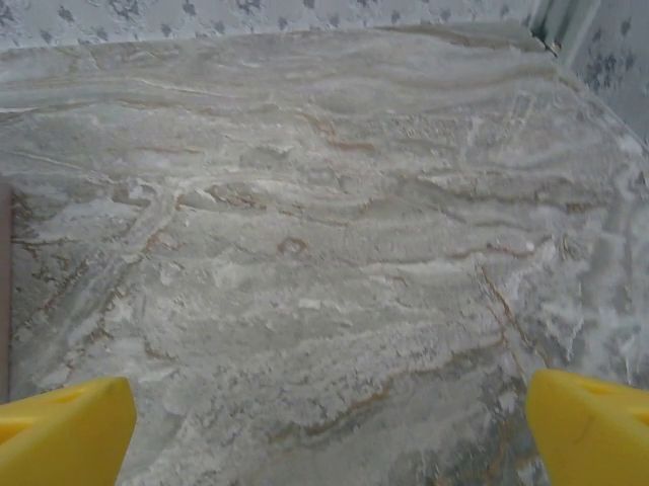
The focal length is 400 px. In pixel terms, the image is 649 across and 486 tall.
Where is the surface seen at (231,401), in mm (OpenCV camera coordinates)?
(-38, 64, 158)

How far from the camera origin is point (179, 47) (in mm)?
360

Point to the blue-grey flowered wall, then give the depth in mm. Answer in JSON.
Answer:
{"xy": [254, 20], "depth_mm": 394}

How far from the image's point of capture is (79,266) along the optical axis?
0.201m

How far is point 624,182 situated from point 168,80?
335mm

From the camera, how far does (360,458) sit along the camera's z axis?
145 millimetres

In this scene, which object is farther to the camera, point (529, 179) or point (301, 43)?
point (301, 43)

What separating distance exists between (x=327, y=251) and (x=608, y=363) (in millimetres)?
135

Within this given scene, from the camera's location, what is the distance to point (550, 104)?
0.293m

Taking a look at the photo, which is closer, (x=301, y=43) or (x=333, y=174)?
(x=333, y=174)

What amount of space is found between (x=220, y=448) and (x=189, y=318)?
59 millimetres

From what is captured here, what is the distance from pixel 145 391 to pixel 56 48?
36.0 cm

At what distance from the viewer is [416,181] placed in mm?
240

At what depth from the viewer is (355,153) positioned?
258 mm

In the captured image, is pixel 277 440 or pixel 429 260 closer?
pixel 277 440

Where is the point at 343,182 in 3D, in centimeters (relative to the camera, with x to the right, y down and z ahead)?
(1.0, -3.7, 24.0)

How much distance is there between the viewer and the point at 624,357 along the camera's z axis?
168mm

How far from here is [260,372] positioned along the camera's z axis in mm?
166
